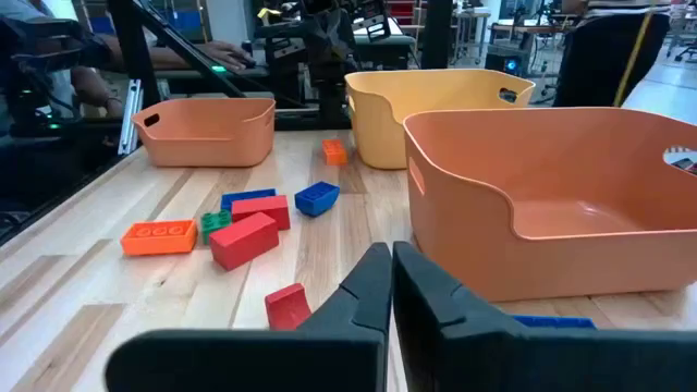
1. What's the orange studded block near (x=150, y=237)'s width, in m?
0.033
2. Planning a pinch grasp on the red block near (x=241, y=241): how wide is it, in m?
0.039
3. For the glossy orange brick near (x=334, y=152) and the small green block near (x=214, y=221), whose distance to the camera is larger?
glossy orange brick
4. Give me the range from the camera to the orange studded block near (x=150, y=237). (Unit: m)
0.346
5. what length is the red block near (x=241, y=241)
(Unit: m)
0.066
